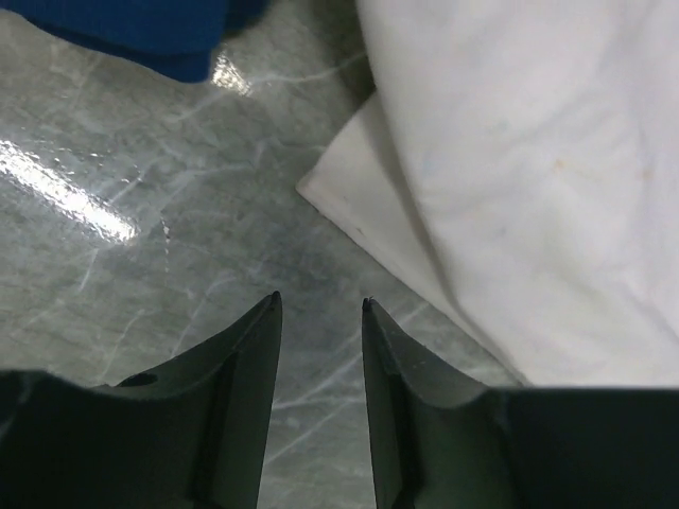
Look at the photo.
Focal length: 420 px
Tell me which of the point at (x=402, y=343) and the point at (x=133, y=210) sits nearer to the lens.
The point at (x=402, y=343).
Tell me which of the point at (x=119, y=492) and the point at (x=135, y=203) sits nearer to the lens.
The point at (x=119, y=492).
Tell me which of the point at (x=172, y=121) and the point at (x=231, y=403) sits nearer to the lens.
The point at (x=231, y=403).
What's the distance to the point at (x=624, y=153) from the camera position?
19.0 centimetres.
